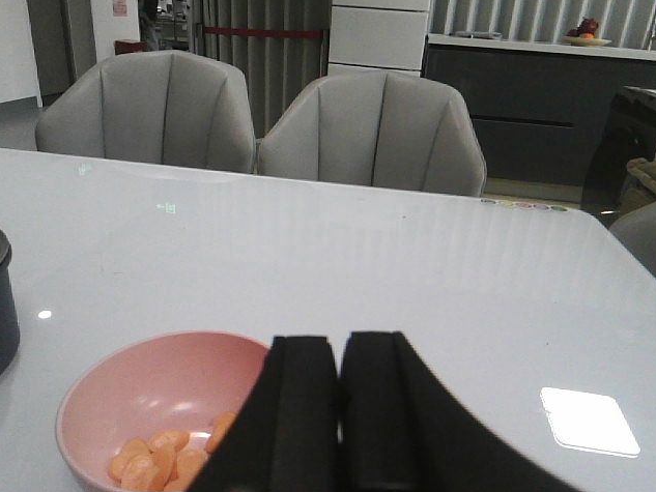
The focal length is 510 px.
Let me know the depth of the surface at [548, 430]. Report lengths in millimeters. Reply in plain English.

The surface at [548, 430] has a depth from the camera of 380 mm.

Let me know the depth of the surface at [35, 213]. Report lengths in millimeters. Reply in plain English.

The surface at [35, 213] has a depth from the camera of 680 mm.

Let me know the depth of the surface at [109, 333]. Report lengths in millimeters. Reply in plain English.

The surface at [109, 333] has a depth from the camera of 451 mm.

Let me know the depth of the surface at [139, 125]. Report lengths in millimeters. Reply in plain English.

The surface at [139, 125] has a depth from the camera of 1199 mm.

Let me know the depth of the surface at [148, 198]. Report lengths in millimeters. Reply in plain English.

The surface at [148, 198] has a depth from the camera of 762 mm.

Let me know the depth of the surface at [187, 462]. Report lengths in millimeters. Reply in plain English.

The surface at [187, 462] has a depth from the camera of 315 mm.

